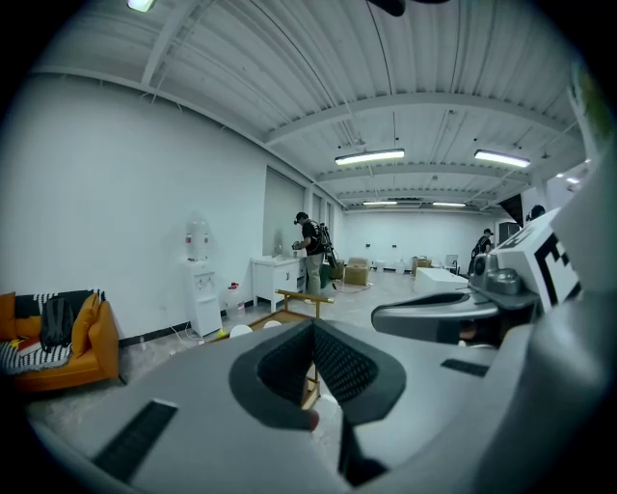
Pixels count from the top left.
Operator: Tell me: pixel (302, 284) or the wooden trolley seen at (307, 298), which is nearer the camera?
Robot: wooden trolley seen at (307, 298)
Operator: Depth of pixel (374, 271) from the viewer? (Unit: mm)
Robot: 5229
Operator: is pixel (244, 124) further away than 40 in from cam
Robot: yes
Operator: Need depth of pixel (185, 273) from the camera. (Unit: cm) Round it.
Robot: 130
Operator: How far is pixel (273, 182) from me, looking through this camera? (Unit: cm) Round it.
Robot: 268
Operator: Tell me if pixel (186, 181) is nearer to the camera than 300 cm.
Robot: yes
